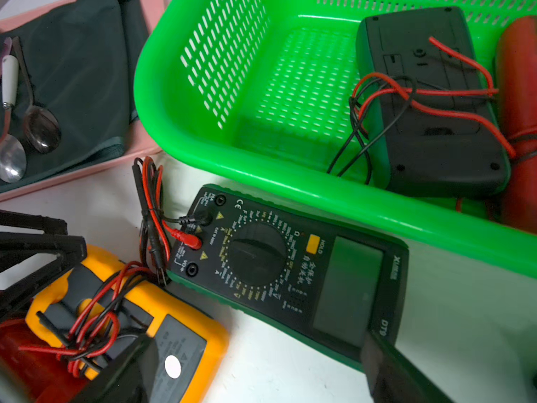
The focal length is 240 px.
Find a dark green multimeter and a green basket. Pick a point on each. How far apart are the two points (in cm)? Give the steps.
Dark green multimeter: at (314, 275), depth ≈ 16.7 cm
Green basket: at (248, 71), depth ≈ 23.3 cm
Difference across the image ≈ 17.5 cm
Depth difference = 23.3 - 16.7 = 6.6 cm
Straight-line distance = √(difference across the image² + depth difference²) = √(17.5² + 6.6²) = 18.7 cm
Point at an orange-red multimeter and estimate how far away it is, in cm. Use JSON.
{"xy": [189, 337], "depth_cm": 15.6}
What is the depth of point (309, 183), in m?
0.115
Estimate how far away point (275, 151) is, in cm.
22.3
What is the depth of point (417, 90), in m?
0.176
